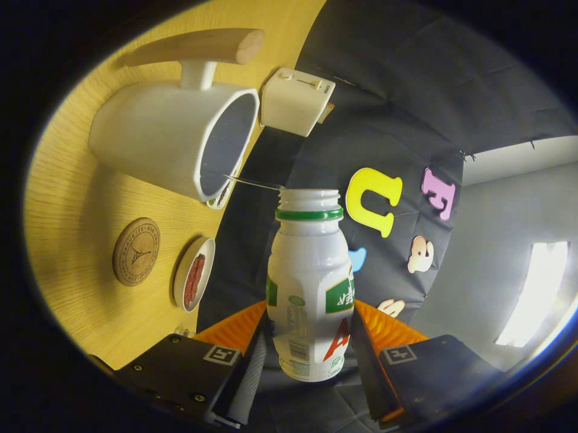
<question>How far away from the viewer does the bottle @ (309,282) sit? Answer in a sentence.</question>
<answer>The distance between the lens and the bottle @ (309,282) is 0.096 m.</answer>
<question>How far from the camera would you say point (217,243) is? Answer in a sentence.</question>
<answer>Seen from the camera, point (217,243) lies at a depth of 0.760 m.</answer>
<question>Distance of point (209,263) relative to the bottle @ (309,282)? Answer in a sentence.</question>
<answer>As the crow flies, the bottle @ (309,282) to point (209,263) is 0.416 m.</answer>
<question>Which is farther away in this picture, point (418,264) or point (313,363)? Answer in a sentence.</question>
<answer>In this photo, of point (418,264) and point (313,363), the more distant one is point (418,264).</answer>
